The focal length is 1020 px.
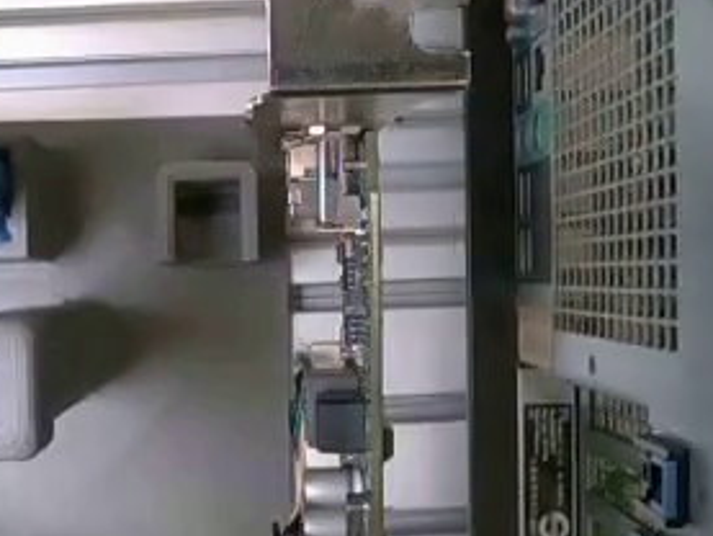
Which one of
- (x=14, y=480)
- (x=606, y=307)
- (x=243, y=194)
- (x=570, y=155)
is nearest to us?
(x=606, y=307)

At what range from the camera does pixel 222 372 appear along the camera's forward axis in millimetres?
338

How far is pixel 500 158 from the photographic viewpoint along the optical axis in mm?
335

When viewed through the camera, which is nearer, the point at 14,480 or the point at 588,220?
the point at 588,220

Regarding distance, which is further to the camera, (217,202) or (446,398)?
(446,398)

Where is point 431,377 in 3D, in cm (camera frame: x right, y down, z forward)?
(2.5, 3.8, 35.1)

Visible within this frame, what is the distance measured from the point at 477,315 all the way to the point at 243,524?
0.10 meters

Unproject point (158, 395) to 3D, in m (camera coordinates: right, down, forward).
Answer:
(-0.067, 0.043, 0.335)

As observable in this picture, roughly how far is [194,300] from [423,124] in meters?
0.10

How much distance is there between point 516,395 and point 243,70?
142 millimetres

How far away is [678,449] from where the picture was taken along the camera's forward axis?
206 mm

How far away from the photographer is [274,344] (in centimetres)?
34.1

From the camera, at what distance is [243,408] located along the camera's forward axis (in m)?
0.34

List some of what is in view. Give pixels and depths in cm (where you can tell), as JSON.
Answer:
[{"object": "gpu", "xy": [333, 349]}, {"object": "fixture tray", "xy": [122, 423], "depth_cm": 33.3}, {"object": "computer case", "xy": [637, 65], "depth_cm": 23.1}]

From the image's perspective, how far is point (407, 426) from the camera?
13.78 inches

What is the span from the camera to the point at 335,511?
144 mm

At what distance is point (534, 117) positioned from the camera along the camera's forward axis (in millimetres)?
314

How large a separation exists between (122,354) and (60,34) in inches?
4.39
